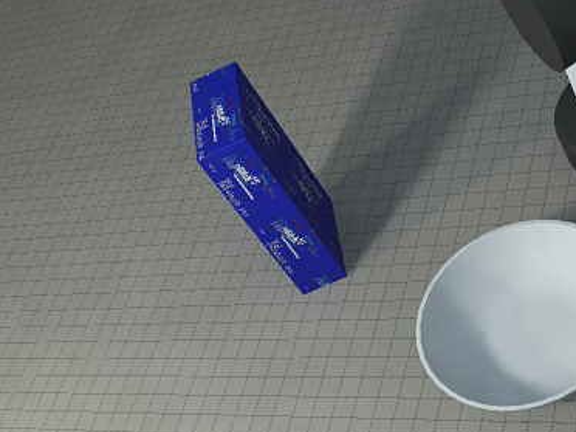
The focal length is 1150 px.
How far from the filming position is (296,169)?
88.3 cm

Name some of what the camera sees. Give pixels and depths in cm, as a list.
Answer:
- bowl (524, 315): 79.1 cm
- box (265, 178): 81.0 cm

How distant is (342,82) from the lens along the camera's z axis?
3.422 ft

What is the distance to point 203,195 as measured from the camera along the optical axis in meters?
1.034

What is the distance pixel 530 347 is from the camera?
77.3cm
